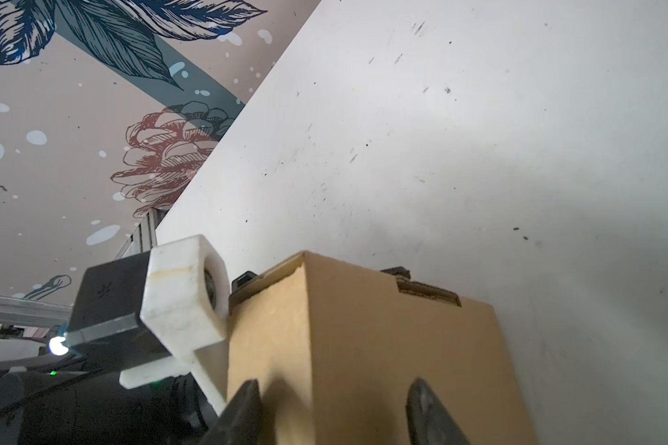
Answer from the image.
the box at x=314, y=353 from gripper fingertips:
0.017 m
